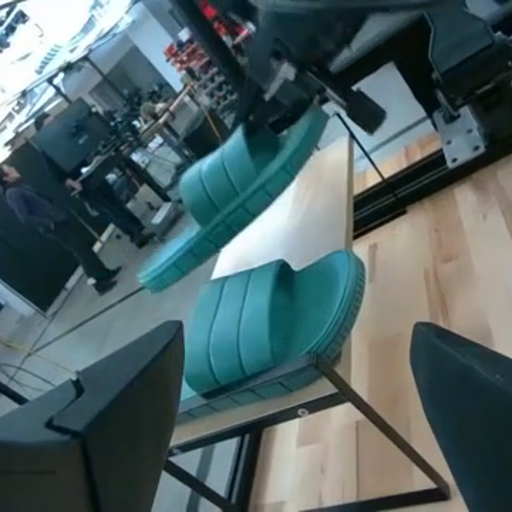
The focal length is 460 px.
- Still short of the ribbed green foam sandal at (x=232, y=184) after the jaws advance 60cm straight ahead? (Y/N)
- N
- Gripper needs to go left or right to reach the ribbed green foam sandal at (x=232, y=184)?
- From the hand's current position, the ribbed green foam sandal at (x=232, y=184) is to the left.
